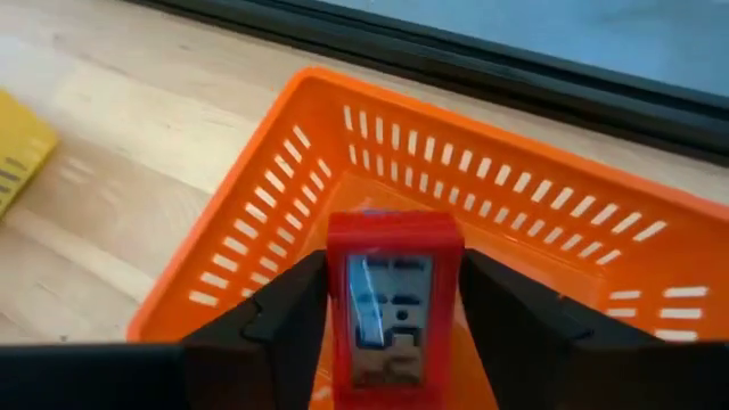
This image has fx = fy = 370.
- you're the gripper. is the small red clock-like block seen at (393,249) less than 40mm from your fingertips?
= yes
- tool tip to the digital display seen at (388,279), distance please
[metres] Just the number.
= 0.017
